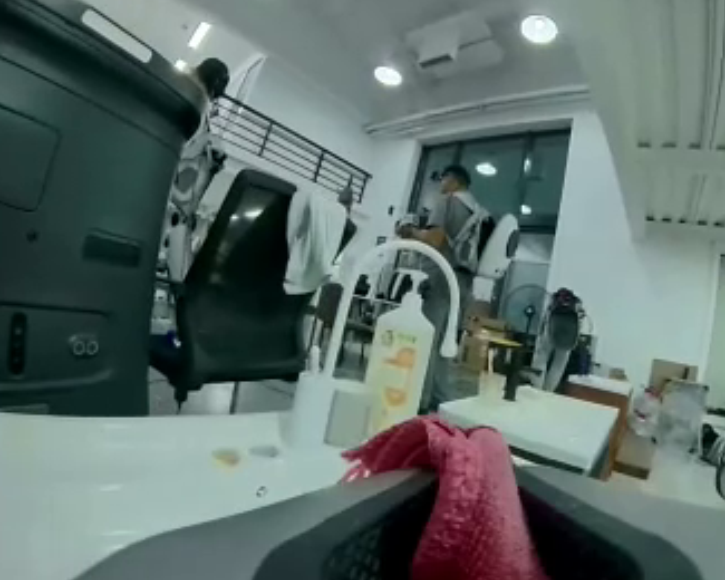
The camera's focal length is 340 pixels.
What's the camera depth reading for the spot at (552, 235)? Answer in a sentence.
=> In this image, the depth of the spot at (552, 235) is roughly 15.6 ft.
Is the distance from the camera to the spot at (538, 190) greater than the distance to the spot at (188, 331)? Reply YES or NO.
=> YES.
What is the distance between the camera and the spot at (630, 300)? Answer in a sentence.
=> In this image, the depth of the spot at (630, 300) is roughly 11.8 ft.
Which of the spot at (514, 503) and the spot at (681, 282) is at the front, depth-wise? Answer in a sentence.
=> The nearer to the camera, of the spot at (514, 503) and the spot at (681, 282), is the spot at (514, 503).
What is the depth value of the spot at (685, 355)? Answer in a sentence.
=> The distance between the lens and the spot at (685, 355) is 9.9 ft.
